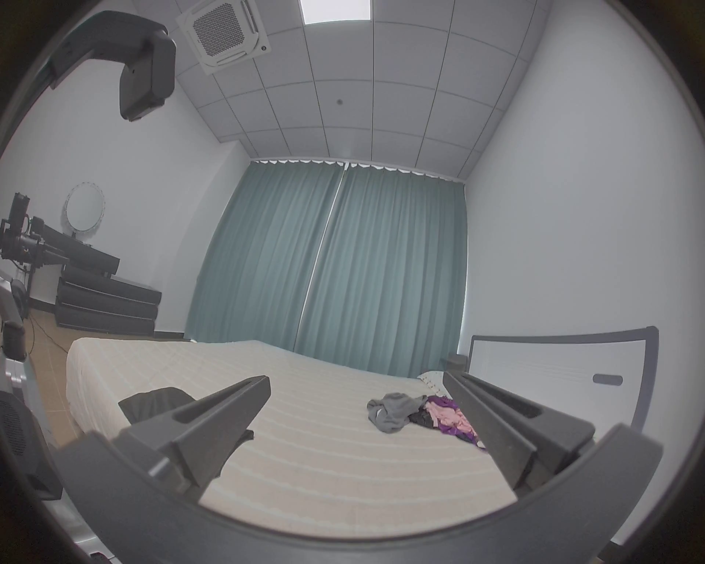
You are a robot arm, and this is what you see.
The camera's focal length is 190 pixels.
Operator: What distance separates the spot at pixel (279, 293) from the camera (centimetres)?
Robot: 201.5
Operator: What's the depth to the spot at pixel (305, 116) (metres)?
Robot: 1.768
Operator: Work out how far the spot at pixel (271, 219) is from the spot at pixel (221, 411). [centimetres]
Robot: 258.6
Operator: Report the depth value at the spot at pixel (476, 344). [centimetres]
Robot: 144.1
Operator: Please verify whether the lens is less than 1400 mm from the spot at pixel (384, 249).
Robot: no
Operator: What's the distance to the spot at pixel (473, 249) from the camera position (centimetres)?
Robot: 188.4
